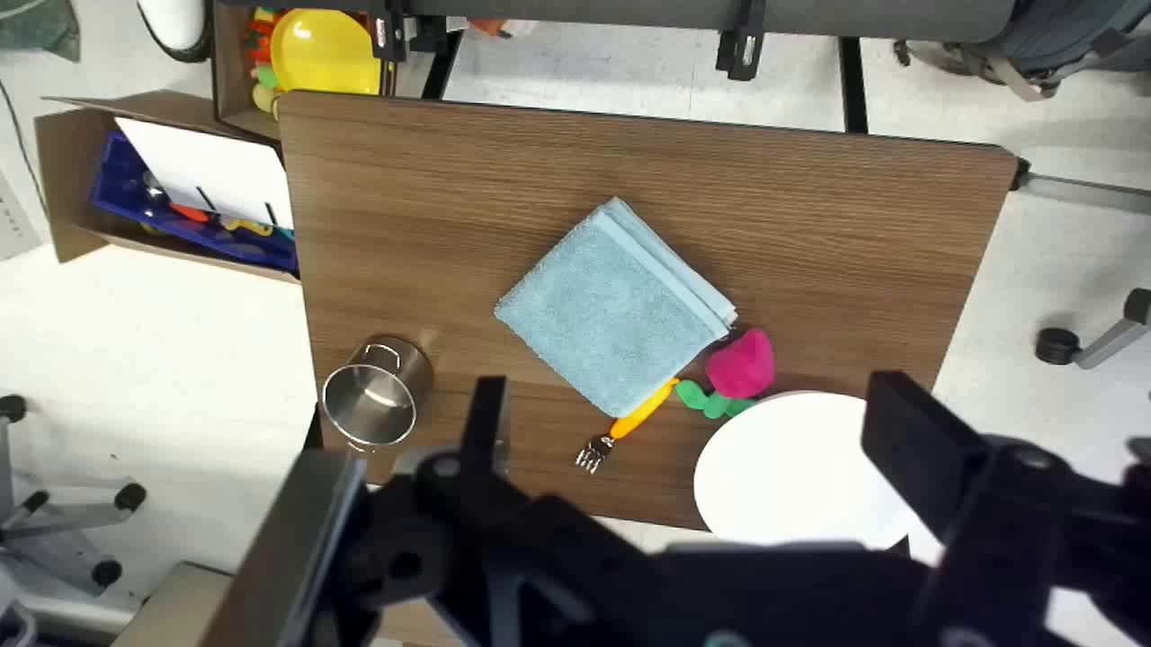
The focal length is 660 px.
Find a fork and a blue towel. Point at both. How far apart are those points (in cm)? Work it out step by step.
Fork: pixel (593, 455), depth ~ 72.3 cm
Blue towel: pixel (613, 311), depth ~ 61.6 cm
Difference across the image ~ 15.6 cm
Depth difference = 72.3 - 61.6 = 10.7 cm
Total distance = sqrt(difference across the image**2 + depth difference**2) = sqrt(15.6**2 + 10.7**2) = 18.9 cm
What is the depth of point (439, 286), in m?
0.653
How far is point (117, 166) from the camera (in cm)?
119.5
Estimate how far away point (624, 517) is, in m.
0.761
